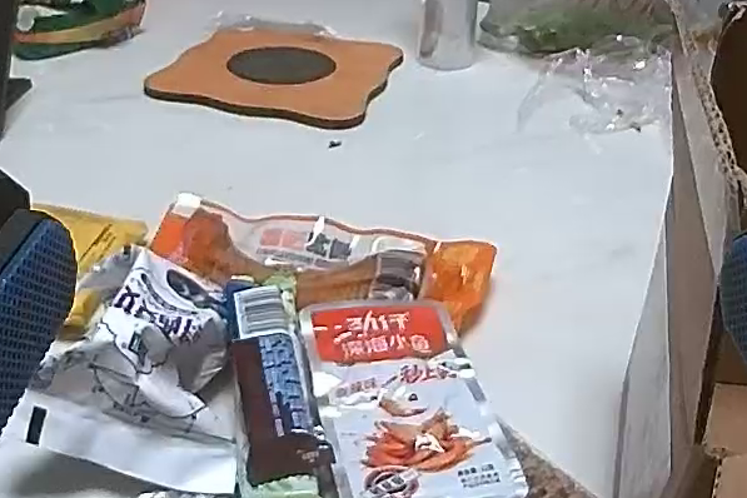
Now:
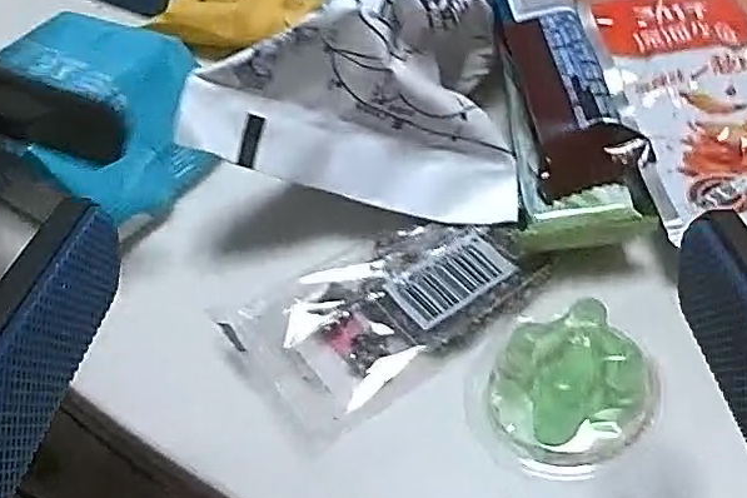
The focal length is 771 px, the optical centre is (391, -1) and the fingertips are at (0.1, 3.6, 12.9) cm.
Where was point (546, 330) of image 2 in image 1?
out of view
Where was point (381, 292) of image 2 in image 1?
out of view
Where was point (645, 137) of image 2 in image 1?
[328, 443]
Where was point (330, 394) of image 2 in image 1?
out of view
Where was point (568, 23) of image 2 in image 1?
[281, 344]
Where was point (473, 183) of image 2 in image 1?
[202, 463]
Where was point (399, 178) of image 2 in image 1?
[146, 457]
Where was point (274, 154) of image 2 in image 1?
[53, 436]
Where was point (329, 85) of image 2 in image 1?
[93, 390]
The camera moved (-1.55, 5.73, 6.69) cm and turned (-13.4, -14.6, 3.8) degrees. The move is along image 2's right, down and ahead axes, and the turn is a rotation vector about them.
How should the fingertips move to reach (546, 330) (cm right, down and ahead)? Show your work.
Same point in image 1: out of view, so can't triangulate
Depth by eye ≈ 15.1 cm
Right of the camera ≈ 3.3 cm
Down from the camera ≈ 7.1 cm
From the fingertips = (right, down, depth) − fingertips = (3.3, 7.1, 15.1) − (0.1, 3.6, 12.9) = (3.2, 3.5, 2.2) cm
Between the fingers? no
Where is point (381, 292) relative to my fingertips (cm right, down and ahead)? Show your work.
Same point in image 1: out of view, so can't triangulate
Depth by eye ≈ 17.5 cm
Right of the camera ≈ -0.2 cm
Down from the camera ≈ 7.0 cm
From the fingertips = (right, down, depth) − fingertips = (-0.2, 7.0, 17.5) − (0.1, 3.6, 12.9) = (-0.3, 3.4, 4.6) cm
Between the fingers? no
